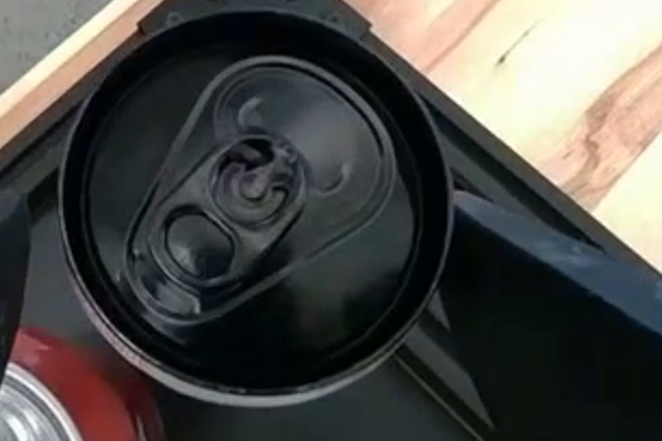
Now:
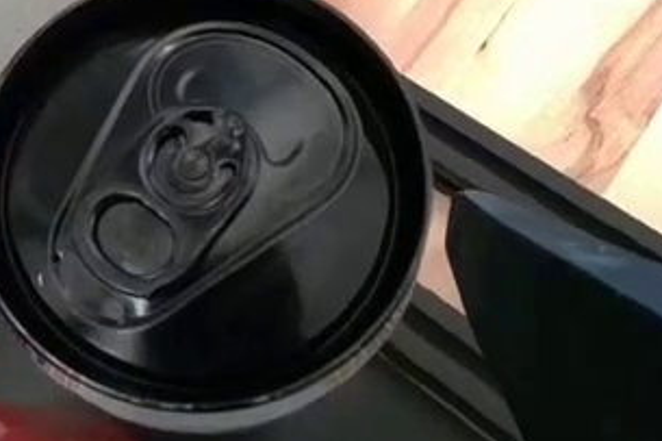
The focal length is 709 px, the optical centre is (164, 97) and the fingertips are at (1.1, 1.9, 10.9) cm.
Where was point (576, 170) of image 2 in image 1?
[570, 186]
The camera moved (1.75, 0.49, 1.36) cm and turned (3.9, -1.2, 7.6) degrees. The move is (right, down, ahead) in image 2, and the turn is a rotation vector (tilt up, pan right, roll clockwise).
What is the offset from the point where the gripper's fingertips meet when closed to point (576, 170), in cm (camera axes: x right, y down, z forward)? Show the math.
Same point in image 1: (570, 186)
Lens distortion: small
With the camera's turn undone = (570, 186) rotated by (-3.9, 1.2, -7.6) degrees = (605, 180)
Shift in x = 605 − 576 = 29 px
Pixels from centre = 605 − 164 = 441 px
Depth = (focal length × move right − pixels from centre × move ahead) ÷ shift = (709 × 1.75 − 441 × 1.36) ÷ 29 = (1240.75 − 599.76) ÷ 29 = 640.99 ÷ 29 = 22.1 cm
Right of the camera ≈ 13.0 cm
Down from the camera ≈ 2.3 cm
Offset = (right, down, depth) − fingertips = (13.0, 2.3, 22.1) − (1.1, 1.9, 10.9) = (11.9, 0.4, 11.2) cm
If I closed now, would that point be between the fingertips? no
